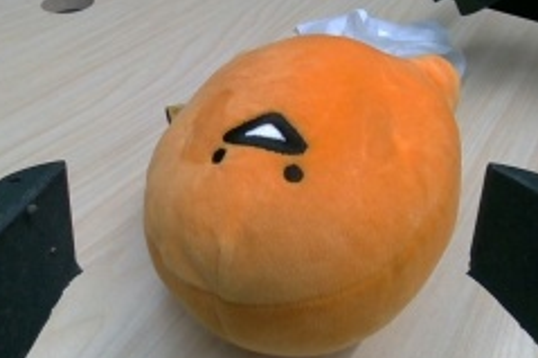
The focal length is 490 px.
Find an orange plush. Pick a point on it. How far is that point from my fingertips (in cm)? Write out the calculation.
Where the fingertips would meet: pixel (273, 162), depth ≈ 11.2 cm
Orange plush: pixel (305, 192), depth ≈ 14.9 cm
Forward = object depth − fingertip depth = 14.9 − 11.2 = 3.7 cm
Right of the fingertips ≈ 1.3 cm
Down from the fingertips ≈ 1.0 cm
Distance = √(forward² + right² + down²) = √(3.7² + 1.3² + 1.0²) = 4.0 cm
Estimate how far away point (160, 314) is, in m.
0.22
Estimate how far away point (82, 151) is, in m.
0.30
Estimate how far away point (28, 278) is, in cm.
7.8
